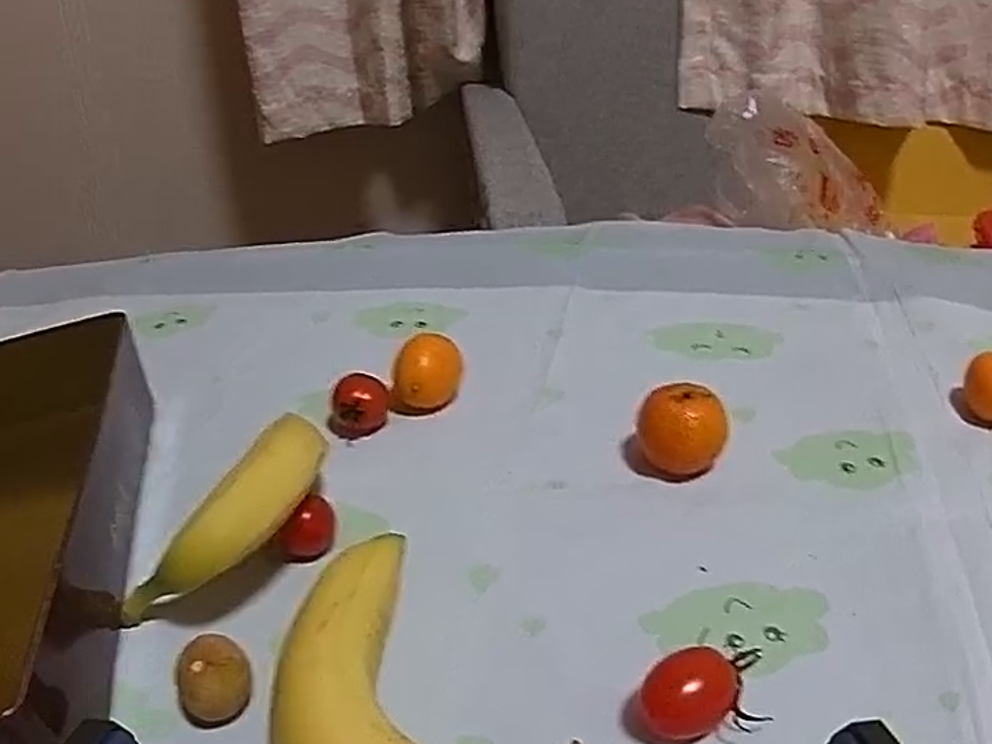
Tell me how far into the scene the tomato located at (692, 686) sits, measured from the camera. Depth: 9.4 inches.
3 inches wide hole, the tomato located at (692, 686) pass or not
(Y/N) Y.
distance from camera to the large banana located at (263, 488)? Its depth is about 11.5 inches.
